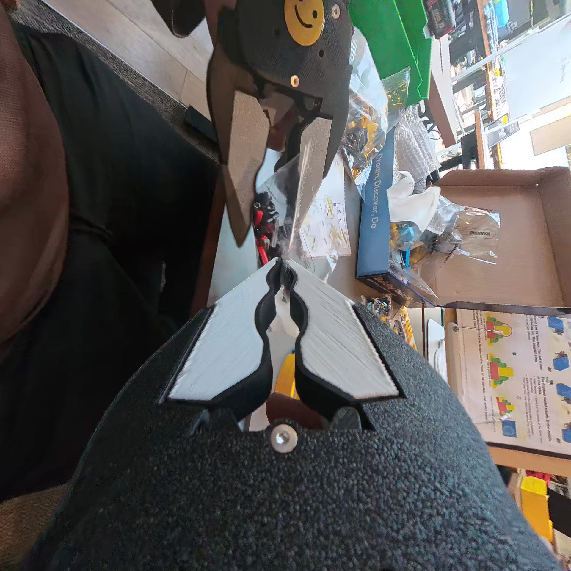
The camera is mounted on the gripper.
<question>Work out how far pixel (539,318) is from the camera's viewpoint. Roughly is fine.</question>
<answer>20 in</answer>
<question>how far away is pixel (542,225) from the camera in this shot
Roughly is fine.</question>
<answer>20 in</answer>
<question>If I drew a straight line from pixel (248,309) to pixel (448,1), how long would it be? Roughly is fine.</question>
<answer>39 in</answer>
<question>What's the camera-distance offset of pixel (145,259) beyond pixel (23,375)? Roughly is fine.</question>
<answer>6 in</answer>
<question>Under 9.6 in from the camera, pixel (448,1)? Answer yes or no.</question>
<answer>No</answer>
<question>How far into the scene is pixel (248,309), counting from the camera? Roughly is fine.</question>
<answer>4 in</answer>
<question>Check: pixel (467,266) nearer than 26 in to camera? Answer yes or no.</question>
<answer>Yes</answer>
